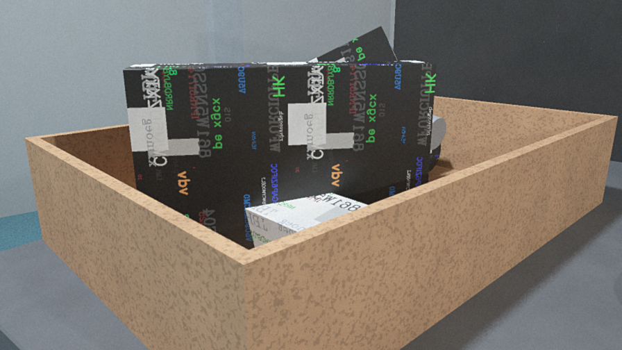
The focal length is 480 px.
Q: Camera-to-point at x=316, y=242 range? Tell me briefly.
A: Depth: 0.270 m.
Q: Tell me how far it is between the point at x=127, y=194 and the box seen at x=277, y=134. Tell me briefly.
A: Approximately 0.147 m.
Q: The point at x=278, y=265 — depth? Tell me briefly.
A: The point at x=278, y=265 sits about 0.253 m away.
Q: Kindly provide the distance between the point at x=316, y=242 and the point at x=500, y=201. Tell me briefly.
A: Looks like 0.233 m.
